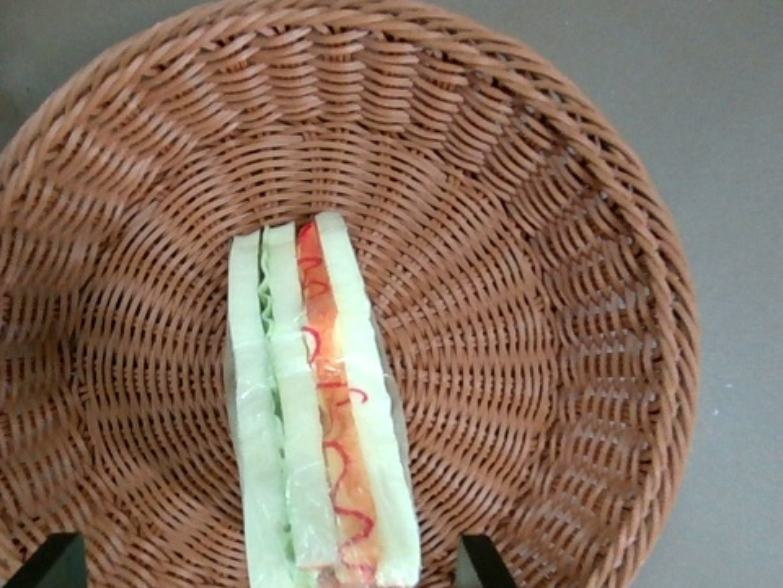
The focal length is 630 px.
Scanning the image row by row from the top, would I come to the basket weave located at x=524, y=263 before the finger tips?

yes

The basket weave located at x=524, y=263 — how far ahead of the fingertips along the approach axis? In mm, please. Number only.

126

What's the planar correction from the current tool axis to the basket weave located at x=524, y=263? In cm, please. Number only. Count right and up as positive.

(10.1, 6.8)

